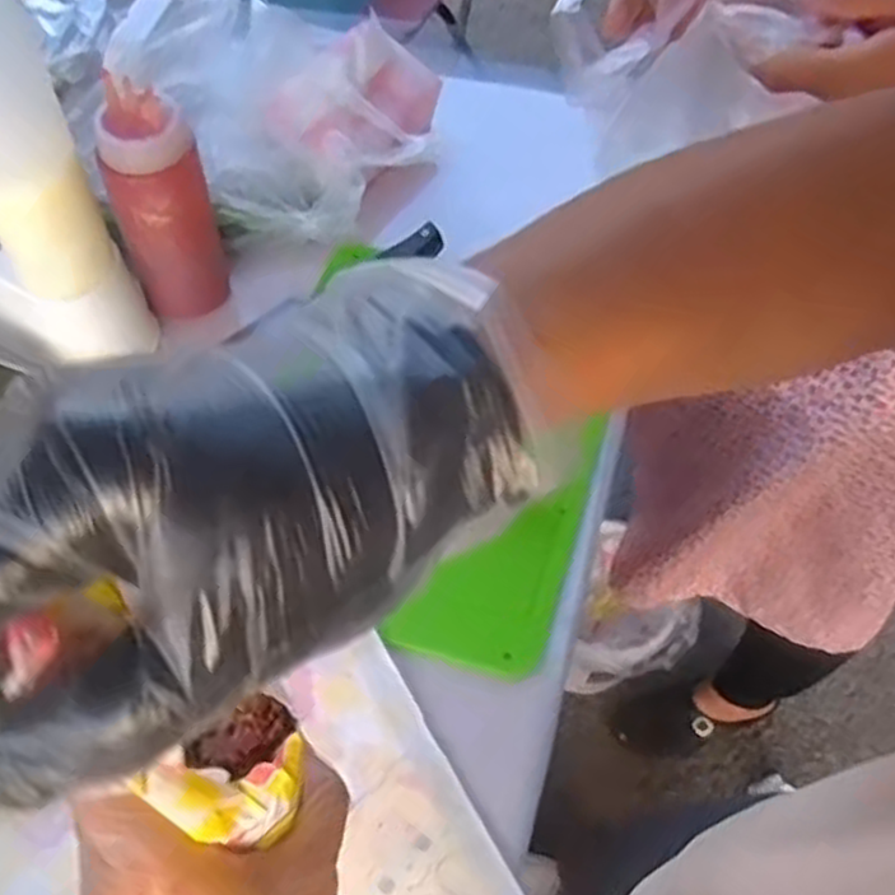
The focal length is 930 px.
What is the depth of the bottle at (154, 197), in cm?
65.9
